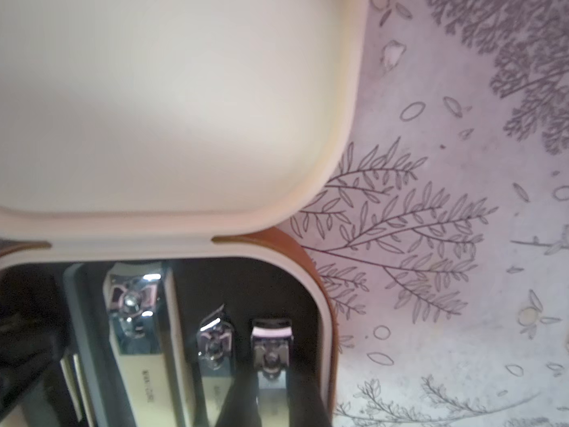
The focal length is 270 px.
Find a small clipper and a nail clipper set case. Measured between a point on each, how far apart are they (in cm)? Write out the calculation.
Small clipper: at (215, 338), depth ~ 9.0 cm
Nail clipper set case: at (118, 101), depth ~ 6.5 cm
Difference in the image plane ~ 6.5 cm
Depth difference = 9.0 - 6.5 = 2.5 cm
Total distance = sqrt(difference in the image plane**2 + depth difference**2) = sqrt(6.5**2 + 2.5**2) = 7.0 cm
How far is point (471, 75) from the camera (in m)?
0.08
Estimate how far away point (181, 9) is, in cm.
6.1
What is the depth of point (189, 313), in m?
0.09
